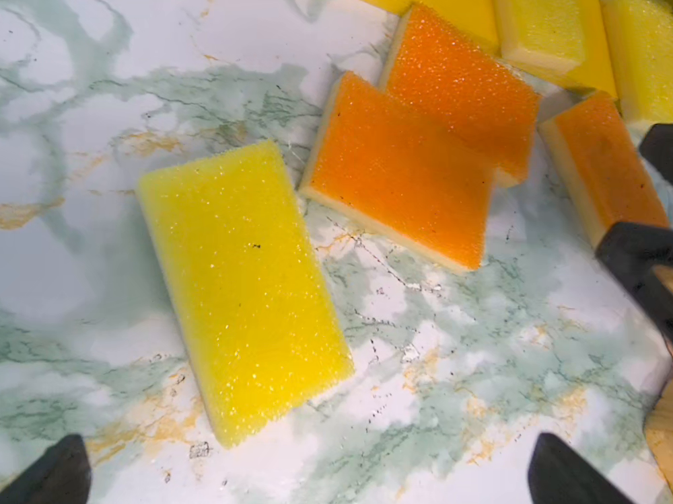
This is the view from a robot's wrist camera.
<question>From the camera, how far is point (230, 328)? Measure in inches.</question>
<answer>8.1 inches</answer>
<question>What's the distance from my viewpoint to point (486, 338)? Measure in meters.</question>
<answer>0.304 meters</answer>
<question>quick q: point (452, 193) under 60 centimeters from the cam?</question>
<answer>Yes</answer>
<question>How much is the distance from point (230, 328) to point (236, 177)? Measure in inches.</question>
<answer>2.6 inches</answer>
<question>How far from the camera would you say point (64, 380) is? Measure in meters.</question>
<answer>0.189 meters</answer>
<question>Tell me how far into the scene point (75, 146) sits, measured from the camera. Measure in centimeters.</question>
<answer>19.8 centimeters</answer>
